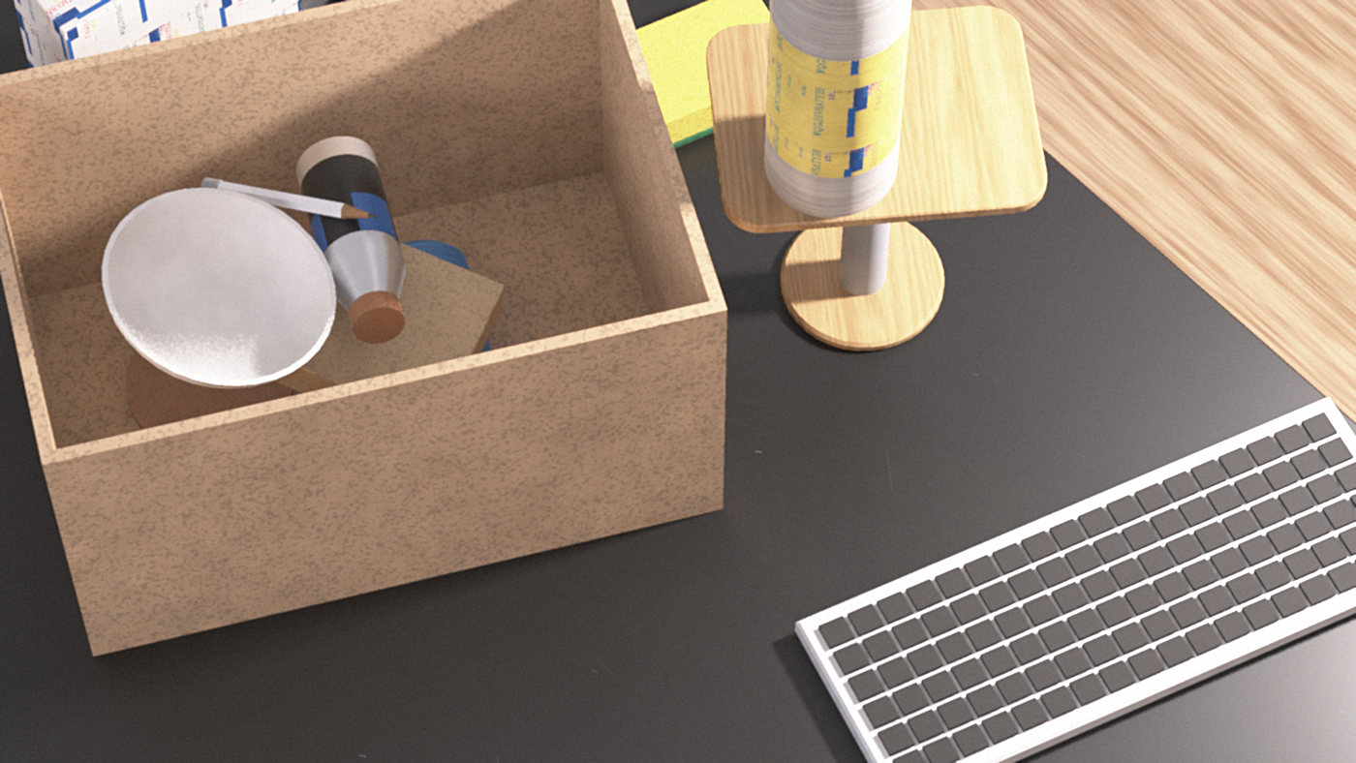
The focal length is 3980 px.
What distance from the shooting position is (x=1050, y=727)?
2278mm

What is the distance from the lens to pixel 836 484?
2379mm

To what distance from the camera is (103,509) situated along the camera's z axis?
7.167ft

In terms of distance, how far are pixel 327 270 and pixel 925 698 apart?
0.420 meters

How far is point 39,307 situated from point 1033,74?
1.146 m

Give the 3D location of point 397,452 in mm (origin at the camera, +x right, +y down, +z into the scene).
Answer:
(-156, 40, 2217)

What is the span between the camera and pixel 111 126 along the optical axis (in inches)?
91.34

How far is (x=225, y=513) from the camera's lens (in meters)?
2.222

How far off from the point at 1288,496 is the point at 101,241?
2.392ft

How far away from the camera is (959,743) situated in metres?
2.270

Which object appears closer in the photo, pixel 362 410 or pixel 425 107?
pixel 362 410

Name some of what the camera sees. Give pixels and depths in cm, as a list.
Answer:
- keyboard (1101, 601): 232.1 cm
- bottle (356, 241): 226.1 cm

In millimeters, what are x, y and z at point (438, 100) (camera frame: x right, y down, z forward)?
(-143, -168, 2384)

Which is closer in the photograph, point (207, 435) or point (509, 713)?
point (207, 435)

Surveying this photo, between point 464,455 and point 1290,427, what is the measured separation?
50.6cm

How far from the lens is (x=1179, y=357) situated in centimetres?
242.6

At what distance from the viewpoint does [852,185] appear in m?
2.237

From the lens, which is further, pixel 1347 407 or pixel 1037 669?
pixel 1347 407
